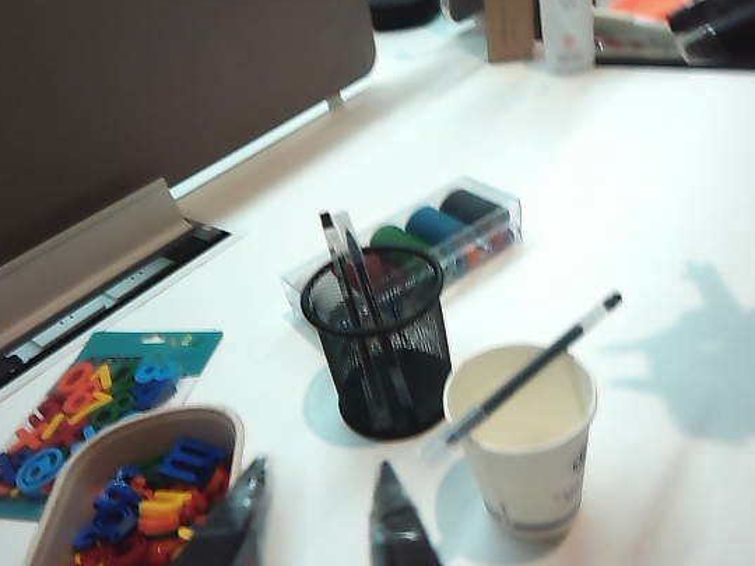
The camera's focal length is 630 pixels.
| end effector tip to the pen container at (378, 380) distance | 0.303 m. |
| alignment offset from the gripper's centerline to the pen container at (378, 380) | 0.004 m right and 0.192 m down. |
